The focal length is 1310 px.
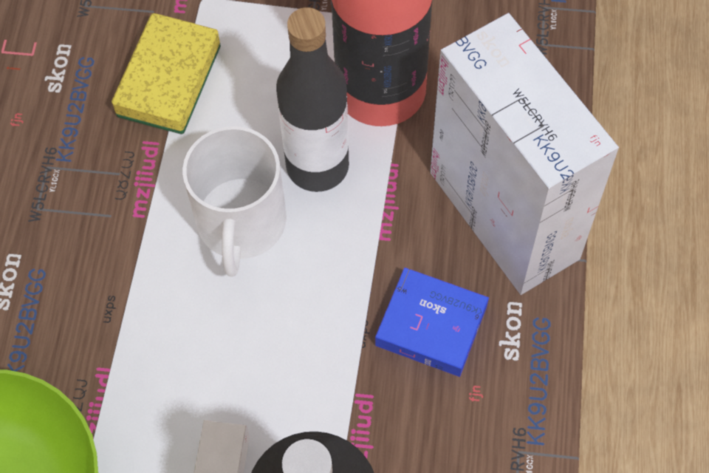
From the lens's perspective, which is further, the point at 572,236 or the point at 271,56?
the point at 271,56

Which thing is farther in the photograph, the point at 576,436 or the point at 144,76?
the point at 144,76

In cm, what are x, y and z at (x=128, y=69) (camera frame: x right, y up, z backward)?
(-21.6, 15.9, -125.4)

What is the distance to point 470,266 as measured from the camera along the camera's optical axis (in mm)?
1195

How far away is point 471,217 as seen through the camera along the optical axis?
1194mm

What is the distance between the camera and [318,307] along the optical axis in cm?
117.7

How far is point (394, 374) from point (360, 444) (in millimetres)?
70

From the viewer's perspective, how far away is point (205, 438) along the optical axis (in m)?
1.09

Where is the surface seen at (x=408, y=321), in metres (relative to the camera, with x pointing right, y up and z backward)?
(0.047, -0.075, -1.148)

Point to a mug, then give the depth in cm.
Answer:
(235, 182), 122.7 cm

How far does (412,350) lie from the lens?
1.14 meters

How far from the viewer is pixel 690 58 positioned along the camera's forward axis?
206.4cm

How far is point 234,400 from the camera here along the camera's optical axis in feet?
3.74

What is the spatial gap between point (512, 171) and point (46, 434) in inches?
17.72

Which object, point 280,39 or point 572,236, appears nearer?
point 572,236

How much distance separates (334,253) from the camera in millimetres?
1199

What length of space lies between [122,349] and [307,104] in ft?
0.91

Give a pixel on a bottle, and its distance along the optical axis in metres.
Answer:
(312,107), 1.095 metres

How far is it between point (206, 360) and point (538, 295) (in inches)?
11.90
